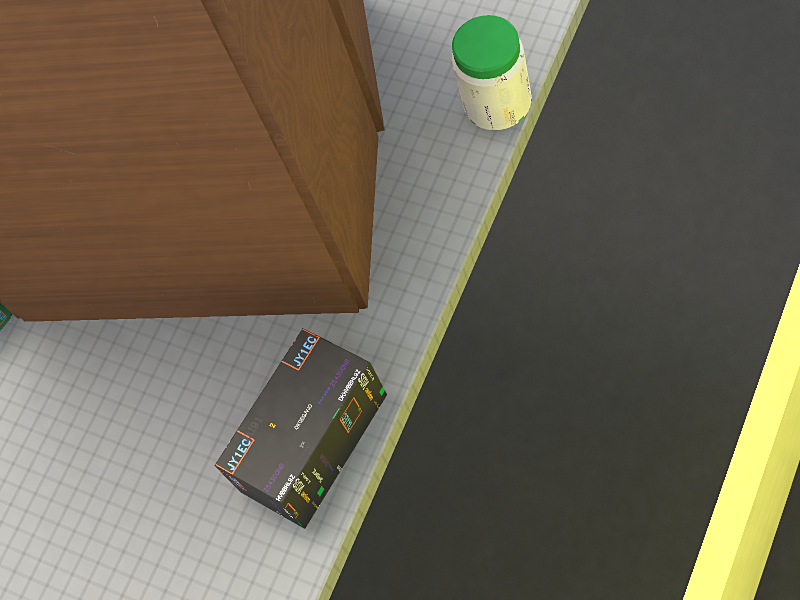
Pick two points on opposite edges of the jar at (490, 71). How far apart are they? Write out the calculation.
Real size ≈ 5.8 cm
Edges: (456, 79), (525, 65)
Size in pixels = √((525 − 456)² + (79 − 65)²) = 70 px
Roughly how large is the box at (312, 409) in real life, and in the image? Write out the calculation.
Real size ≈ 13.6 cm
Edges: (257, 501), (348, 352)
Size in pixels = √((348 − 257)² + (501 − 352)²) = 175 px
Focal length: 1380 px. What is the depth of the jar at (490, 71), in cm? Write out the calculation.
Depth = focal length × real size ÷ size in pixels = 1380 × 5.8 ÷ 70 = 114.3 cm
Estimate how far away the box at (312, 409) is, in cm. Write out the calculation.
Depth = focal length × real size ÷ size in pixels = 1380 × 13.6 ÷ 175 = 107.2 cm
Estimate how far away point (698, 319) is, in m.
2.10
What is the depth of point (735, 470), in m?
0.84
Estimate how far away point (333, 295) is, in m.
1.13
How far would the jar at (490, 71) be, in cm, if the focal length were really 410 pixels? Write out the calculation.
Depth = focal length × real size ÷ size in pixels = 410 × 5.8 ÷ 70 = 34.0 cm
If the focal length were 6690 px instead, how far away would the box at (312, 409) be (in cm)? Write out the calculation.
Depth = focal length × real size ÷ size in pixels = 6690 × 13.6 ÷ 175 = 519.9 cm
